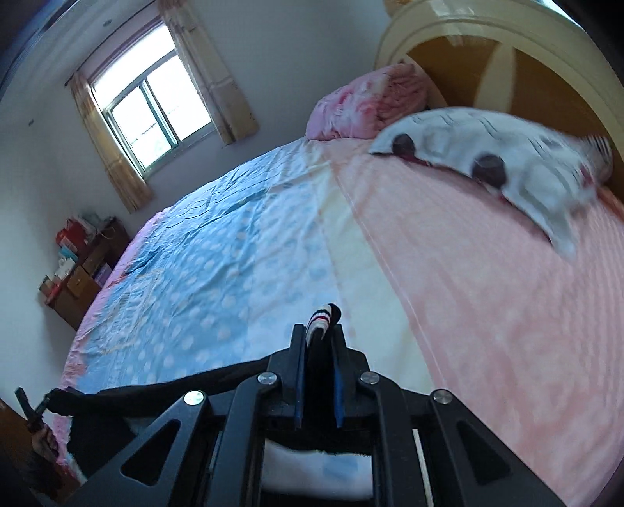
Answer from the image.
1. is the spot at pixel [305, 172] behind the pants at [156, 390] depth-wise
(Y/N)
Y.
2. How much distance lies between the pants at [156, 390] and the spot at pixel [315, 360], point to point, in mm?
173
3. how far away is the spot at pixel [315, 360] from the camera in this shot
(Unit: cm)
10.5
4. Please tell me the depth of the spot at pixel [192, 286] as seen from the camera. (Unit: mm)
510
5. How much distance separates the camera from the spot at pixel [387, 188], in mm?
484
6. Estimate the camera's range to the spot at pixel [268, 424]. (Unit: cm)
6.6
